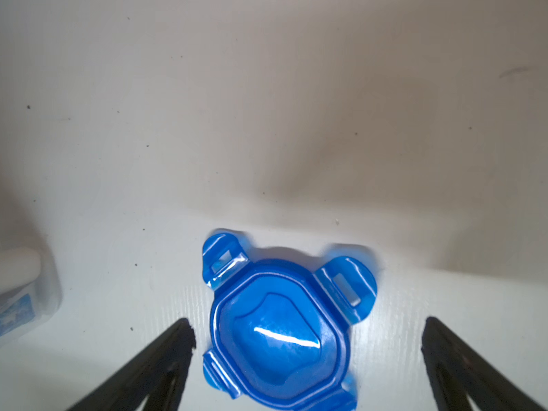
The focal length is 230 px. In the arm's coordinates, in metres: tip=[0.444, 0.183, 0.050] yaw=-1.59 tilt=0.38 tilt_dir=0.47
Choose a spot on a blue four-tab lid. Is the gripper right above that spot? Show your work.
Blue four-tab lid: pixel (285, 311)
Spot straight below the gripper: (315, 291)
Offset right in the image: about -0.019 m
Offset up in the image: about -0.014 m
Image right, in the arm's axes = (cos(yaw), sin(yaw)) = (cos(-1.59), sin(-1.59)) = (-0.019, -1.000)
Image up, in the arm's axes = (-sin(yaw), cos(yaw)) = (1.000, -0.019)
Move = offset right * image right + offset up * image up = -0.019 * (-0.019, -1.000) + (-0.014) * (1.000, -0.019) = (-0.014, 0.019) m
Goal = tip + move = (0.444, 0.183) + (-0.014, 0.019) = (0.430, 0.202) m
Distance to move = sqrt((-0.014)^2 + 0.019^2) = 0.024 m
Lined up (within 0.02 m)? 0.024 >= 0.02, so no
